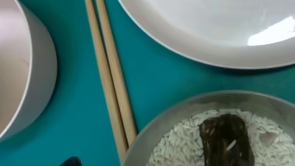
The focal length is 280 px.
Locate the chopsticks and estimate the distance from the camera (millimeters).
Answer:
(107, 72), 198 millimeters

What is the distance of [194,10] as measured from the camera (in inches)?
7.32

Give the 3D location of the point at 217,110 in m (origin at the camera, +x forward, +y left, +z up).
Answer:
(0.162, -0.040, -0.016)

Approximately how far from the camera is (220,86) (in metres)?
0.19

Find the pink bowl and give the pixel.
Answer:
[2, 46]

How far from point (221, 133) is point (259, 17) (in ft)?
0.26

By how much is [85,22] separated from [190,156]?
0.402 feet

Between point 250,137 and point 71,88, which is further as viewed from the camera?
point 71,88

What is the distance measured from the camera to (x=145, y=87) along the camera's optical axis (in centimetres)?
19.8

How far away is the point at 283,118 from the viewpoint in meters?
0.15

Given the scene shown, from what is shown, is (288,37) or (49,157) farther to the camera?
(49,157)

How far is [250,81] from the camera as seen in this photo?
0.18 meters

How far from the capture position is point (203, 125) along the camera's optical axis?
160mm

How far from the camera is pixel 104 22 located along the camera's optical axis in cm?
20.1

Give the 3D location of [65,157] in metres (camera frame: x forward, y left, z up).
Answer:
(0.209, 0.060, -0.054)

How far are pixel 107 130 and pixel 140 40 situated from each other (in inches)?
2.66

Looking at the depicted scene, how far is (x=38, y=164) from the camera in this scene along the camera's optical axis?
21.4 centimetres

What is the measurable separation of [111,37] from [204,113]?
0.283ft
